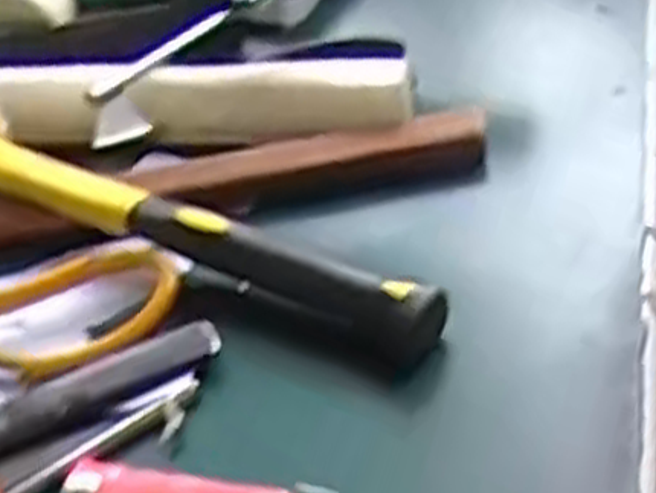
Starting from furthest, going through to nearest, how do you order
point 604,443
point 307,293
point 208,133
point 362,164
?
point 208,133 > point 362,164 > point 307,293 > point 604,443

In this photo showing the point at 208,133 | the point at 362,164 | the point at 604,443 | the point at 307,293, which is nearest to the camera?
the point at 604,443

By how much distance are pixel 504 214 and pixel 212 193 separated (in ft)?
0.44

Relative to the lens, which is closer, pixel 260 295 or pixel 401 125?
pixel 260 295

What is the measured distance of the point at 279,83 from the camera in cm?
55.1

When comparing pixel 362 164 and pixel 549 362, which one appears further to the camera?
pixel 362 164

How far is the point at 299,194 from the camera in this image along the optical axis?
1.765ft

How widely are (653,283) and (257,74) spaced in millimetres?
208

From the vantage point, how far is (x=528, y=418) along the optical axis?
0.41 meters

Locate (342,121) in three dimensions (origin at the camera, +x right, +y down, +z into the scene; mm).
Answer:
(7, -58, 557)

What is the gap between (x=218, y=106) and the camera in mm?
569

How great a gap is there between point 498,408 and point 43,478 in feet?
0.53

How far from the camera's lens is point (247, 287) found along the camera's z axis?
47.4cm

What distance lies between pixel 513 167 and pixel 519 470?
232 mm

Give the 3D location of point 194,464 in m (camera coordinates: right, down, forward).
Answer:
(-0.047, 0.077, 0.422)

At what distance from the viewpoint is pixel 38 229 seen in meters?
0.52

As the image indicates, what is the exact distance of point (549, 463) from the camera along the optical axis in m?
0.40

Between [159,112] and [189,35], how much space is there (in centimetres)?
5.6

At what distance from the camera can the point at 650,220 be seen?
0.49m

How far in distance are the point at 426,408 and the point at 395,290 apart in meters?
0.04

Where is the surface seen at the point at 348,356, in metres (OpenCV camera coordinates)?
(0.008, 0.042, 0.455)

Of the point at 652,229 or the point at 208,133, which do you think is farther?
the point at 208,133

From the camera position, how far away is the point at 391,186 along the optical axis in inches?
21.10
